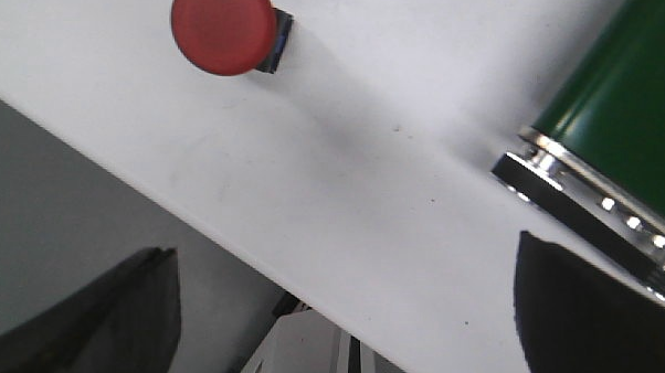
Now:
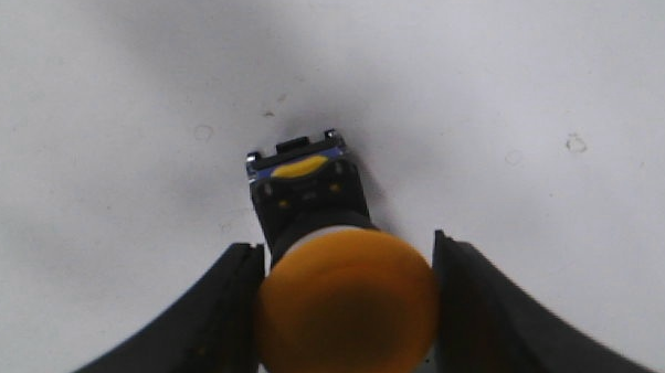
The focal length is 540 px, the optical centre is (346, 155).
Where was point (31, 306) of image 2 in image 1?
out of view
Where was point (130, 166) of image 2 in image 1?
out of view
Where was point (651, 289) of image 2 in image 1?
out of view
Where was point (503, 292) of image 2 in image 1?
on the gripper
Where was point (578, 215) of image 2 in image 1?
out of view
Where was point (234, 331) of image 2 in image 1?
on the gripper
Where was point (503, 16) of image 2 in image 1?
out of view
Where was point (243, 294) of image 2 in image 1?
on the gripper
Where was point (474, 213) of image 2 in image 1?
out of view
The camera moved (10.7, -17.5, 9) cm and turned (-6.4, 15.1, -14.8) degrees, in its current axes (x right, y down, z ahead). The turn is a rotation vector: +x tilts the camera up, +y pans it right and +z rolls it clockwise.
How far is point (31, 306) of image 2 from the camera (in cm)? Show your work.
In image 1: out of view, so can't triangulate
Depth by eye ≈ 17.1 cm
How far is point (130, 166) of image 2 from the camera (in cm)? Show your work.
In image 1: out of view, so can't triangulate
Depth by eye ≈ 16.4 cm
